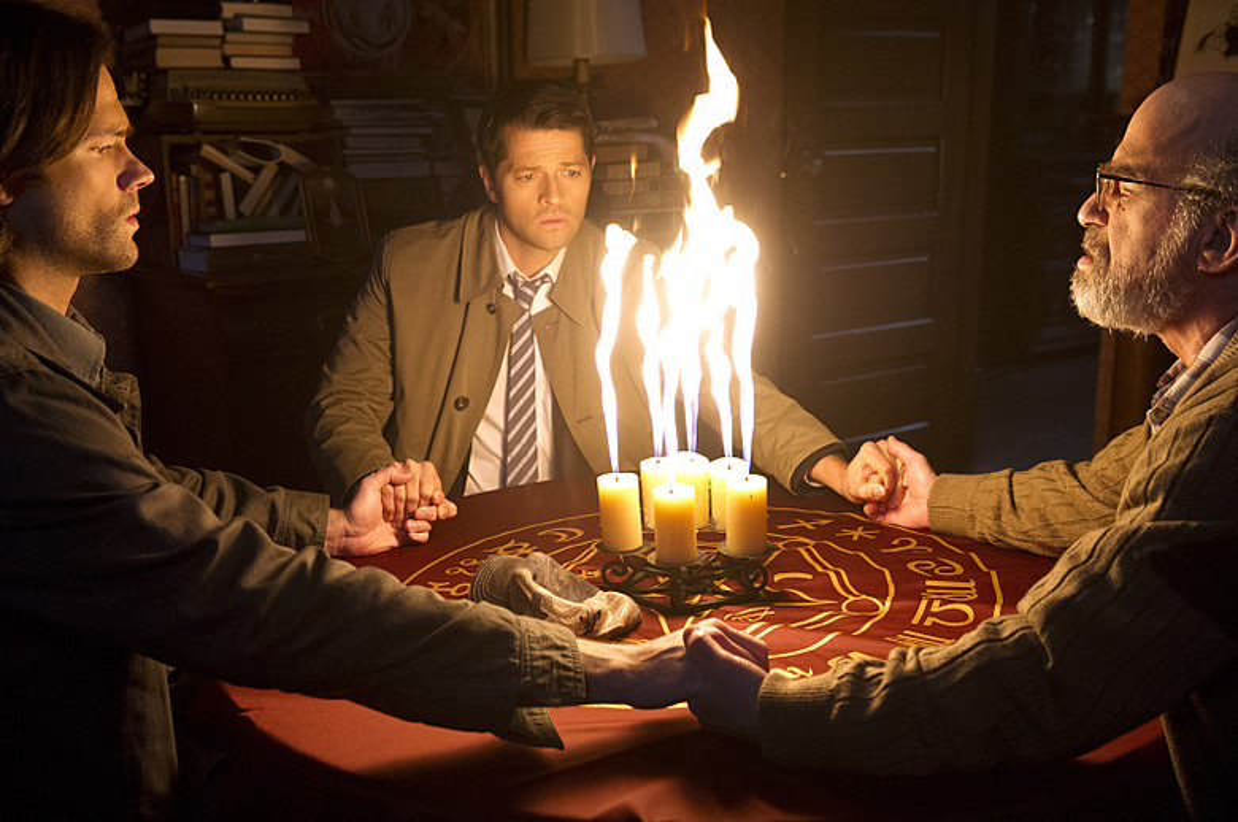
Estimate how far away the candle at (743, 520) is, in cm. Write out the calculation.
Edge pixels: (747, 473), (747, 557)
Actual size ≈ 9.6 cm
Size in pixels = 557 - 473 = 84 px
Focal length ≈ 1370 px
Distance = focal length × actual size / size in pixels = 1370 × 9.6 / 84 = 156.6 cm
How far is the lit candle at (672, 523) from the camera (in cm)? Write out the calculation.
Edge pixels: (673, 482), (676, 565)
Actual size ≈ 9.4 cm
Size in pixels = √((676 - 673)² + (565 - 482)²) = 83 px
Distance = focal length × actual size / size in pixels = 1370 × 9.4 / 83 = 155.2 cm
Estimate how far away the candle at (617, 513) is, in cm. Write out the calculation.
Edge pixels: (616, 472), (623, 553)
Actual size ≈ 9.6 cm
Size in pixels = √((623 - 616)² + (553 - 472)²) = 81 px
Distance = focal length × actual size / size in pixels = 1370 × 9.6 / 81 = 162.4 cm
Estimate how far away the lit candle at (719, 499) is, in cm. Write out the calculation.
Edge pixels: (742, 459), (714, 528)
Actual size ≈ 9.0 cm
Size in pixels = √((742 - 714)² + (528 - 459)²) = 74 px
Distance = focal length × actual size / size in pixels = 1370 × 9.0 / 74 = 166.6 cm
